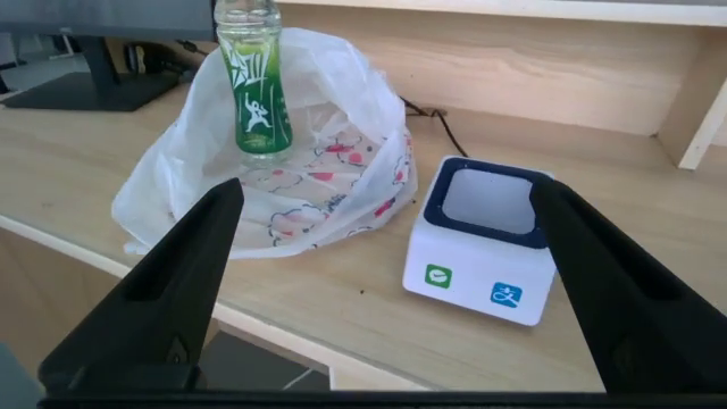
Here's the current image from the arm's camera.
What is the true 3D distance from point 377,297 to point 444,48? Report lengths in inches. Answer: 18.3 inches
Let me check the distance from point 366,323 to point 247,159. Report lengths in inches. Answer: 11.1 inches
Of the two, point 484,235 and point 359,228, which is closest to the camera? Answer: Point 484,235
